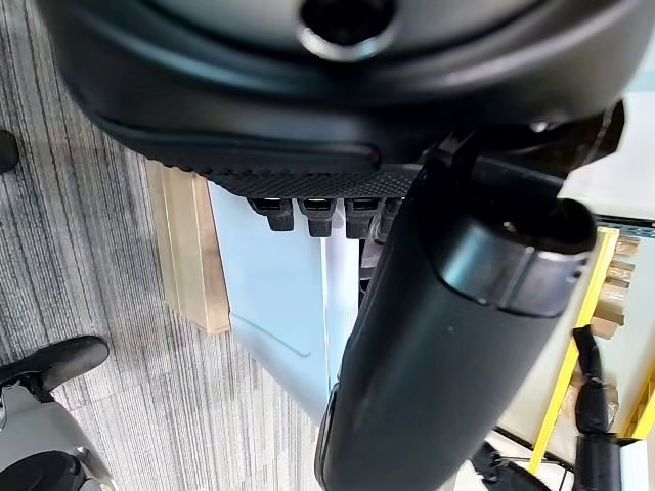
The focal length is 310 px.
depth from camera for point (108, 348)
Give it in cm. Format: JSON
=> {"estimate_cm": 56.2}
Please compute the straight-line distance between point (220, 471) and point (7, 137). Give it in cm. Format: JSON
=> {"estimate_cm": 82.5}
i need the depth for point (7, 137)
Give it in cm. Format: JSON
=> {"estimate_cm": 40.9}
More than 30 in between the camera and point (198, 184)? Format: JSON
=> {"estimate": false}
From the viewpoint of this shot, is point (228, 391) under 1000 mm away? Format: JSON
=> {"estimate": true}
